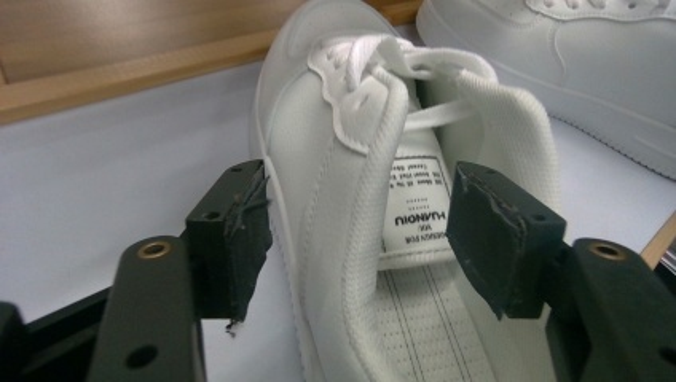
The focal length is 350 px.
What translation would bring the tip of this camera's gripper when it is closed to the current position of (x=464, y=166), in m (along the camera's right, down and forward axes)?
(0.027, -0.009, -0.012)

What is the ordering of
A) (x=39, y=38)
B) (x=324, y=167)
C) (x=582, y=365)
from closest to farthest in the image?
1. (x=582, y=365)
2. (x=324, y=167)
3. (x=39, y=38)

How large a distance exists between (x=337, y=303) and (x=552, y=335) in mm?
49

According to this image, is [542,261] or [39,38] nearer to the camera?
[542,261]

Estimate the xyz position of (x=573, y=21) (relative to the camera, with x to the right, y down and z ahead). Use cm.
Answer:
(16.7, -12.1, 24.4)

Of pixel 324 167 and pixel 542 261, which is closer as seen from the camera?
pixel 542 261

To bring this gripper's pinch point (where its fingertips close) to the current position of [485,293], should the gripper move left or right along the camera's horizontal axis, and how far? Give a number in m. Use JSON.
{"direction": "right", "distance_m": 0.028}

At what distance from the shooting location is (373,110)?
0.316 feet

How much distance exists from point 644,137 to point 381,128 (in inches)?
10.86

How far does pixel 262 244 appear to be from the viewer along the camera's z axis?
0.094 metres

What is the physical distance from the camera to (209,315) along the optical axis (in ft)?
0.260

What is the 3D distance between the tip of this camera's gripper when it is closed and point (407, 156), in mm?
40

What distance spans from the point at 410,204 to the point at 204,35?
220 mm

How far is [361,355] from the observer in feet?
0.279

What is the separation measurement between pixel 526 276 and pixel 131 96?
0.785ft

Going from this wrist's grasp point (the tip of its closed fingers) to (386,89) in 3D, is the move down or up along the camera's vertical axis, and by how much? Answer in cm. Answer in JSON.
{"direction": "up", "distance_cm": 3.1}

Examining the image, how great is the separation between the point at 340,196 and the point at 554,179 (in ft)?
0.217

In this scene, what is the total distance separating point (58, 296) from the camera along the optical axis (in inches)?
5.81

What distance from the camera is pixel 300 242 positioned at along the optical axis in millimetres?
99

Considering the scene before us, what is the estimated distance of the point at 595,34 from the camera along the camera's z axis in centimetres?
24.0

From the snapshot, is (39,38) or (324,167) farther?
(39,38)

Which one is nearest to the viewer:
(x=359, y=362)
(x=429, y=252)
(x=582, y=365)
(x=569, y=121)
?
(x=582, y=365)

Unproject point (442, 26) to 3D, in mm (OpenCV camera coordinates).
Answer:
(92, -145, 303)

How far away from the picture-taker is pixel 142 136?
204mm

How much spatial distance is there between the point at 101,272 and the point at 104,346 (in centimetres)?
12.9

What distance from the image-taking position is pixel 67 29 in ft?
0.782

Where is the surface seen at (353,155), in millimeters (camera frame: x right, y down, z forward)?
(4, -10, 97)
